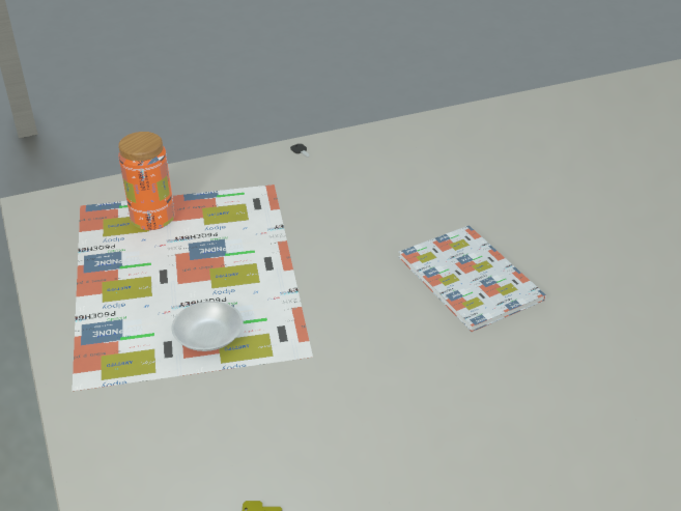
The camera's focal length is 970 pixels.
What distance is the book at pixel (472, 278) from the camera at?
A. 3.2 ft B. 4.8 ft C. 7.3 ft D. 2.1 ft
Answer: B
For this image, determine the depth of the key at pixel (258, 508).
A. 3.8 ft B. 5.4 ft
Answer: A
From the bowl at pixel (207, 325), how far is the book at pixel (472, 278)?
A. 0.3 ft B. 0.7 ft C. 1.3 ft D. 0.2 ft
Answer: C
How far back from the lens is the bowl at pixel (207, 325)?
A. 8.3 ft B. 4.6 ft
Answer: B
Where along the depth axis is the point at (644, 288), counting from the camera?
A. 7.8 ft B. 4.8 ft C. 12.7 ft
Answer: B
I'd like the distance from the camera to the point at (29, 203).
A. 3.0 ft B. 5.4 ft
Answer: B
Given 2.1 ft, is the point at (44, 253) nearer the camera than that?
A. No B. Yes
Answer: A
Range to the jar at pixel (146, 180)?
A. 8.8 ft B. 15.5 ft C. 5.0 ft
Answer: C
